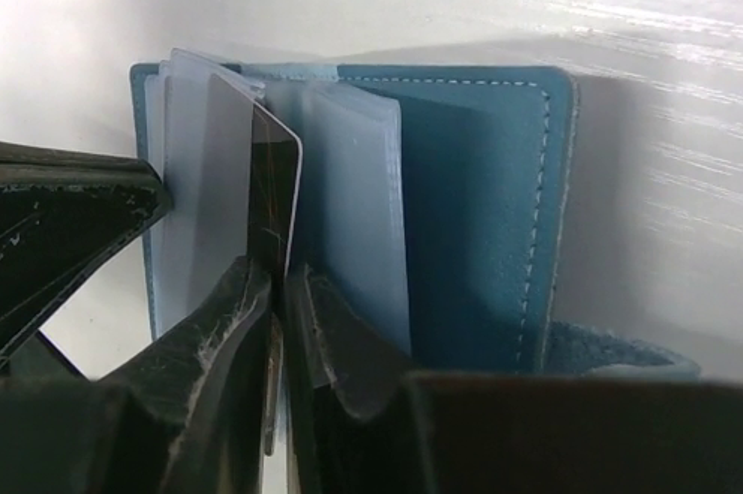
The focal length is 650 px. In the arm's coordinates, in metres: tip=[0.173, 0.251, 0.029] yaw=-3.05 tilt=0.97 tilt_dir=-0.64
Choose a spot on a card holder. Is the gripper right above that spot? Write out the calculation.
Card holder: pixel (490, 116)
Spot straight below the gripper: (344, 250)
Offset right in the image ≈ 0.043 m
Offset up in the image ≈ 0.041 m
Image right, in the arm's axes = (cos(yaw), sin(yaw)) = (cos(-3.05), sin(-3.05)) = (-0.996, -0.091)
Image up, in the arm's axes = (-sin(yaw), cos(yaw)) = (0.091, -0.996)
Move = offset right × image right + offset up × image up = 0.043 × (-0.996, -0.091) + 0.041 × (0.091, -0.996) = (-0.039, -0.045) m
New position = tip + move = (0.173, 0.251) + (-0.039, -0.045) = (0.134, 0.206) m
Length of the move = √((-0.039)² + (-0.045)²) = 0.060 m
Lined up (within 0.02 m)? 0.060 ≥ 0.02, so no
